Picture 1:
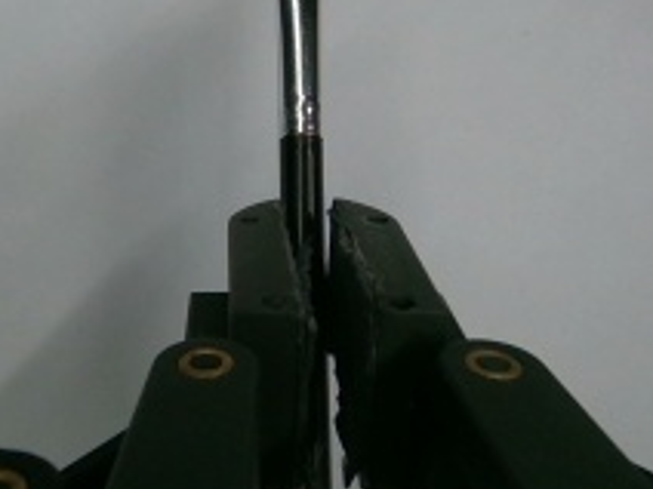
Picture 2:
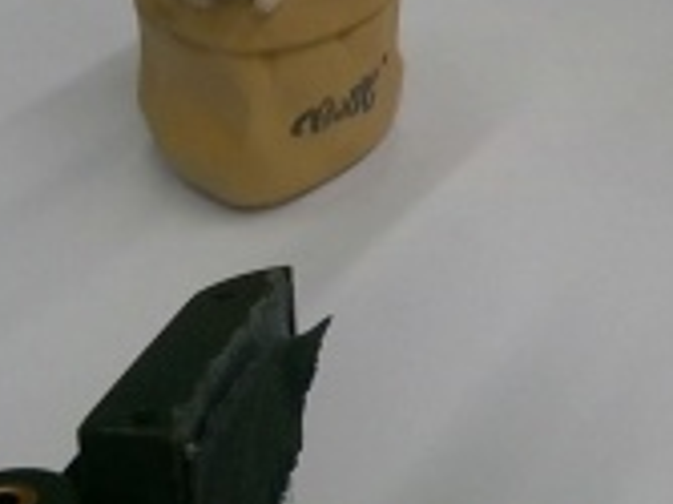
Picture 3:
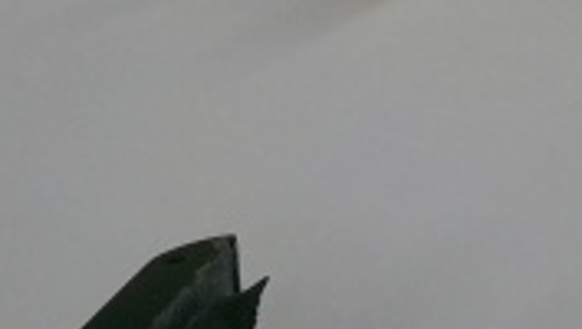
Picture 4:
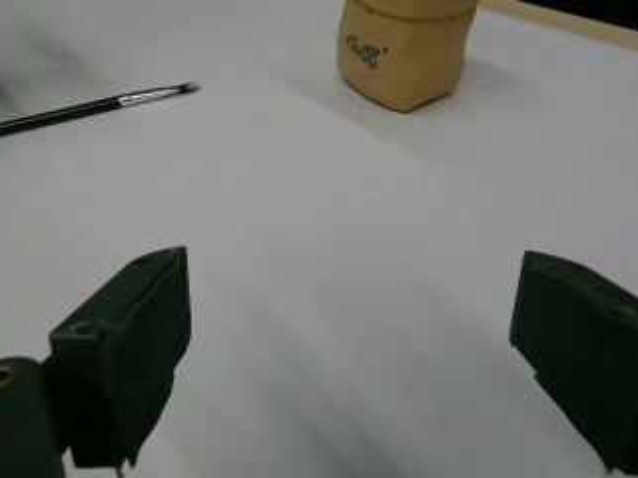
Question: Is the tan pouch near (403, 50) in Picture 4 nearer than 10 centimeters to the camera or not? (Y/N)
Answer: N

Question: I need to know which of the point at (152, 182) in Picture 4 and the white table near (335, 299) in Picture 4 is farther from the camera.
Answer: point at (152, 182) in Picture 4

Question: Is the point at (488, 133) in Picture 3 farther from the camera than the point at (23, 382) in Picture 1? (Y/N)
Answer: Y

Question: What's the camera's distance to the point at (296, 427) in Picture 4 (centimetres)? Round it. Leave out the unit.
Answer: 15

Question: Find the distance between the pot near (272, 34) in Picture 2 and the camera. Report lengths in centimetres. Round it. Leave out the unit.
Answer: 24

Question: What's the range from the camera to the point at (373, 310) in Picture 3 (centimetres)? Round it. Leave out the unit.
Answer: 20

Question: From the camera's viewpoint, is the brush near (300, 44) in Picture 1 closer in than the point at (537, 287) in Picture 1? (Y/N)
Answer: Y

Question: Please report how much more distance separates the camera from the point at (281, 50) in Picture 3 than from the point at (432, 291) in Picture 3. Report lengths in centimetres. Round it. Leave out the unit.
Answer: 8

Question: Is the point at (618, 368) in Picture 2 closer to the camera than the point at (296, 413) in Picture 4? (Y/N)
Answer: N

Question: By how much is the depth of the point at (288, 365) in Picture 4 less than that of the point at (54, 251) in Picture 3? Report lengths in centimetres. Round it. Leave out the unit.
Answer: 5

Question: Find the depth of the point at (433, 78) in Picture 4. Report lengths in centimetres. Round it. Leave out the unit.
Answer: 27

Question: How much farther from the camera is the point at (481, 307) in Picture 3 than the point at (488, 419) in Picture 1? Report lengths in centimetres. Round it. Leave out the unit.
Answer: 13

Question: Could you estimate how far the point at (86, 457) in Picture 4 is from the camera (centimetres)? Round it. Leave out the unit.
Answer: 7

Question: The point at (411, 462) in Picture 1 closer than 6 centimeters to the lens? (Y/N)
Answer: N

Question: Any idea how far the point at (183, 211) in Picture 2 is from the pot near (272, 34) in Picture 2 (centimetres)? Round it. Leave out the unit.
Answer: 7

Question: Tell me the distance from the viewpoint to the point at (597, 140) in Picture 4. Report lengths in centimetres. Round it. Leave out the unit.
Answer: 25

